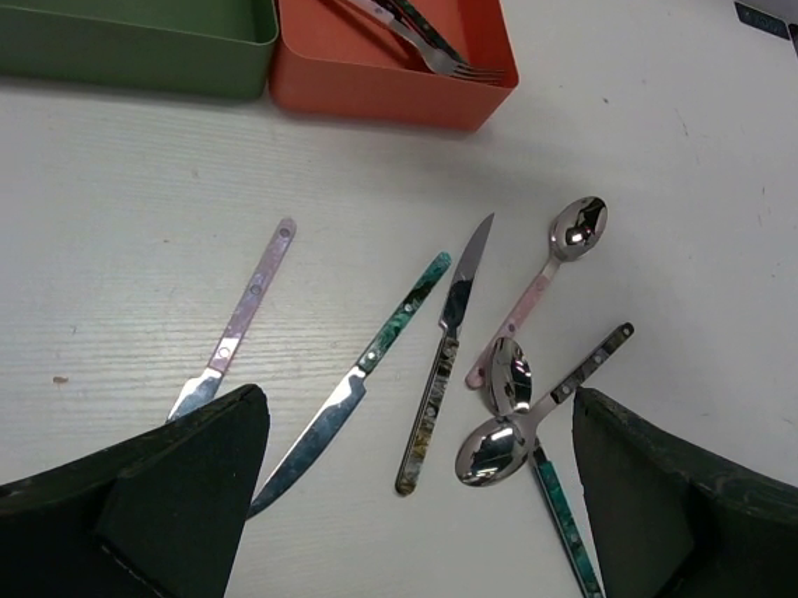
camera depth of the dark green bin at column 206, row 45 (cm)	33.3
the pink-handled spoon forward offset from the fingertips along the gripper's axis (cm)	28.4
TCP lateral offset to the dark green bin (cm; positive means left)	+13.8
